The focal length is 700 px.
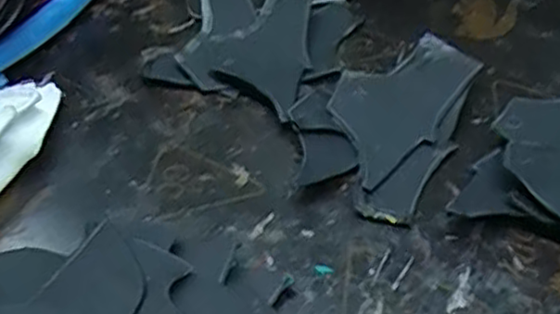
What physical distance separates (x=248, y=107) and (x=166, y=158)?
7.5 centimetres

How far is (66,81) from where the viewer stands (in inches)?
22.29

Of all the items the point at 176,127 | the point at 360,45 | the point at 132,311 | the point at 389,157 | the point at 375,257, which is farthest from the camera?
the point at 360,45

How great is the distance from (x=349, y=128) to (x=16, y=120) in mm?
237

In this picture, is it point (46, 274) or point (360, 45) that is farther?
point (360, 45)

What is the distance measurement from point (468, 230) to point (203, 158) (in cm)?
18.9

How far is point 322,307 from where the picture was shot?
0.412m

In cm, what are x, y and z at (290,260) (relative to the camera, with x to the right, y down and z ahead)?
(0.7, 6.4, 43.6)

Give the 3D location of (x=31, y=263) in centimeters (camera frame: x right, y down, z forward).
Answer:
(-13.7, 5.9, 38.9)

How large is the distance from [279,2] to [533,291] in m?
0.307

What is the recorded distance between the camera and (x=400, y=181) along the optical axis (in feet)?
1.532

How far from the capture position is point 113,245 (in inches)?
15.39

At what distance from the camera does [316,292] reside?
419 mm

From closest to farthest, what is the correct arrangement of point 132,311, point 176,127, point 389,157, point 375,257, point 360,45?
point 132,311 < point 375,257 < point 389,157 < point 176,127 < point 360,45

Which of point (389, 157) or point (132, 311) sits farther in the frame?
point (389, 157)

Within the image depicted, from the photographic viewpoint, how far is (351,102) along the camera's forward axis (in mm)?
506

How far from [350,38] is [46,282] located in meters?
0.321

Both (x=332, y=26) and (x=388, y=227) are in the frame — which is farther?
(x=332, y=26)

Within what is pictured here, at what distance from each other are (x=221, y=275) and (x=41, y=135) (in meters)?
0.202

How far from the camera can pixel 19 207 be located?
1.596 ft

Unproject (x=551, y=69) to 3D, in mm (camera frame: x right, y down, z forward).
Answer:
(210, -68, 543)

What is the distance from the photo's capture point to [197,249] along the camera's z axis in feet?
1.393

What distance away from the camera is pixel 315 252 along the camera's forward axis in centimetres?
43.8
